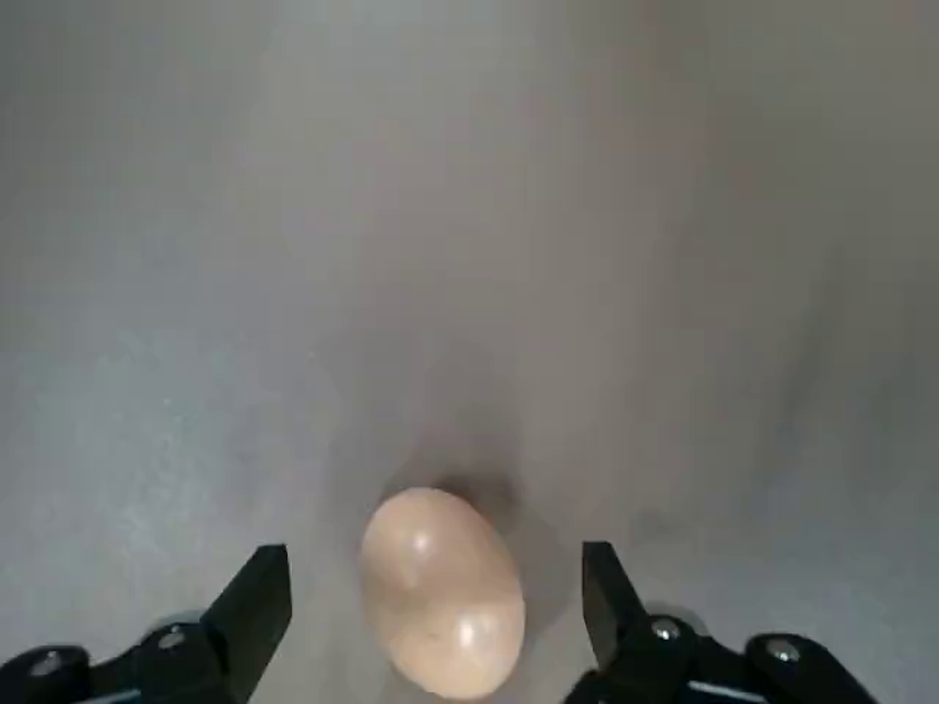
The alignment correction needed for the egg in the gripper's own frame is 1 mm right and 4 mm down.
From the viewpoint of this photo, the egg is 143 mm away.
